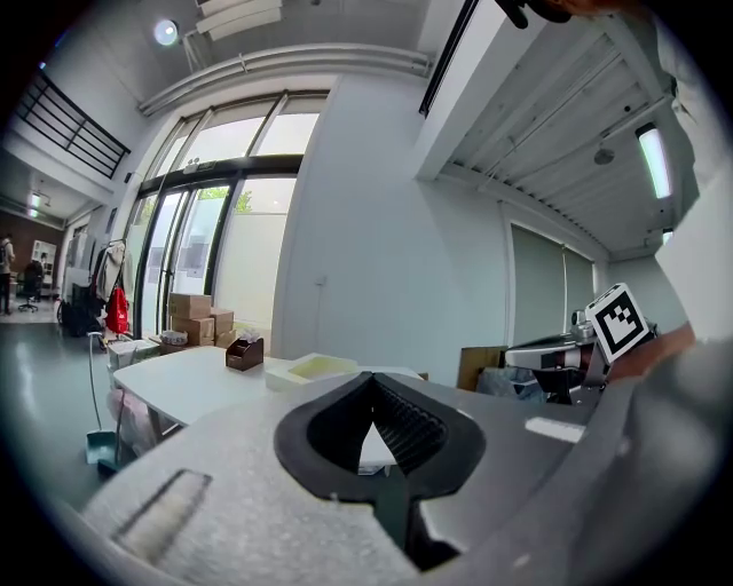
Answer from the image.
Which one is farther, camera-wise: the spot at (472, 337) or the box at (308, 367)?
The spot at (472, 337)
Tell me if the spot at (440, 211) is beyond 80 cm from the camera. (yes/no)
Yes
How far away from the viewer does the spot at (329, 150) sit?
150.6 cm
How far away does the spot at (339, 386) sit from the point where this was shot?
8.6 cm
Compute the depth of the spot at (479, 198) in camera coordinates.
166.1 cm
